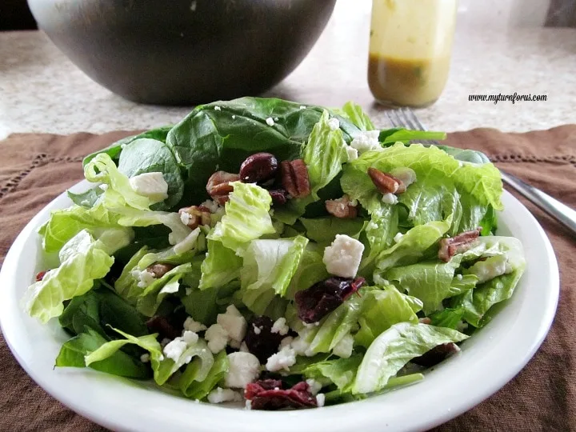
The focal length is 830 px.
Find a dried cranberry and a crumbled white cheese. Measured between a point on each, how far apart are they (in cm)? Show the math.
Dried cranberry: pixel (325, 297), depth: about 30.0 cm
Crumbled white cheese: pixel (490, 268), depth: about 32.1 cm
Difference in the image plane: about 6.6 cm
Depth difference = 32.1 - 30.0 = 2.1 cm
Distance = sqrt(difference in the image plane^2 + depth difference^2) = sqrt(6.6^2 + 2.1^2) = 6.9 cm
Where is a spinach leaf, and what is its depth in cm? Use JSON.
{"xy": [242, 136], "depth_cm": 33.6}
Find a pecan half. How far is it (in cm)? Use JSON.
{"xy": [458, 244], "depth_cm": 32.9}
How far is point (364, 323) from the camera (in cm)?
30.1
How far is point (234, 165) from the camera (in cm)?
34.1
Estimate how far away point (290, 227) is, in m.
0.33
